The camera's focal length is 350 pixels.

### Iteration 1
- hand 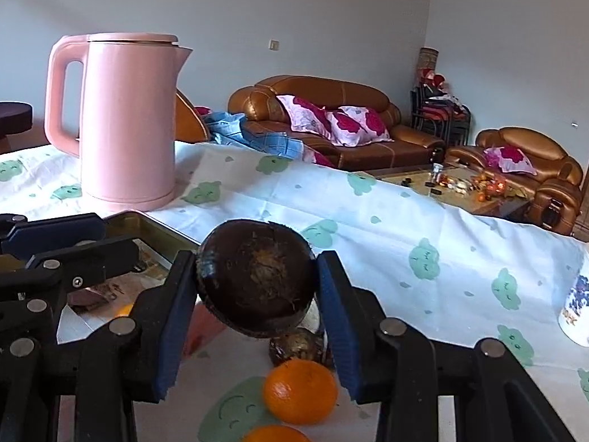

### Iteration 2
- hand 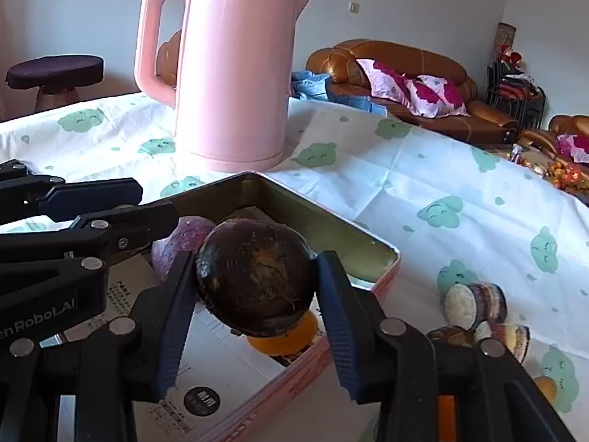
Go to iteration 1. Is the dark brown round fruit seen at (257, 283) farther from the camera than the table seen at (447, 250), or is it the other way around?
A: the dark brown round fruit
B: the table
B
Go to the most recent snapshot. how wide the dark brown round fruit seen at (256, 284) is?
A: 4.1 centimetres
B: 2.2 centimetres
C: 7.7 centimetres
A
